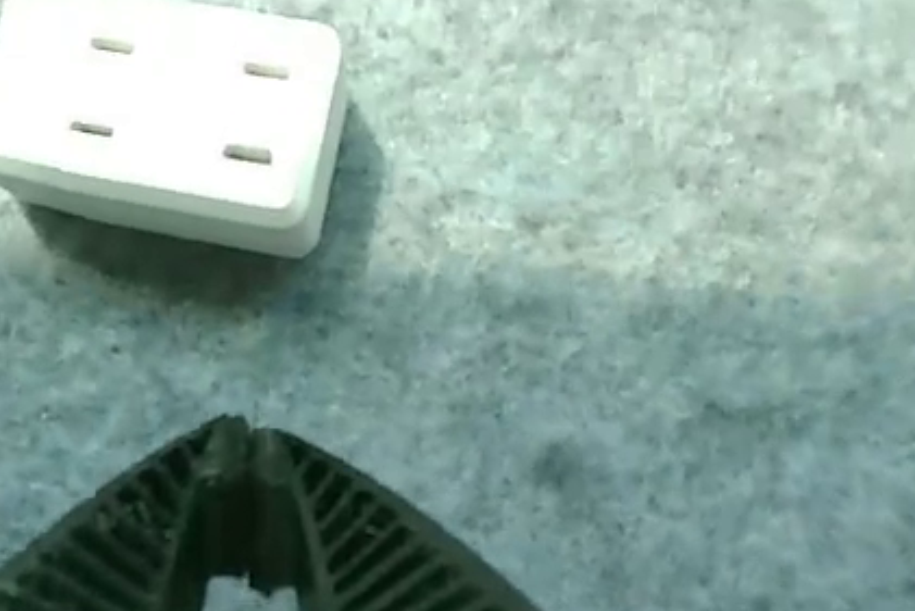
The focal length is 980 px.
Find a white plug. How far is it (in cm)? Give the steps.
Location: (181, 118)
Edges: (123, 224), (165, 0)
Size in pixels = √((165 − 123)² + (224 − 0)²) = 228 px
Actual size ≈ 3.2 cm
Distance = focal length × actual size ÷ size in pixels = 980 × 3.2 ÷ 228 = 13.8 cm
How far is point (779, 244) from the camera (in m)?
0.15
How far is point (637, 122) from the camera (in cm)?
15.0
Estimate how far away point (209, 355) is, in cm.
14.4
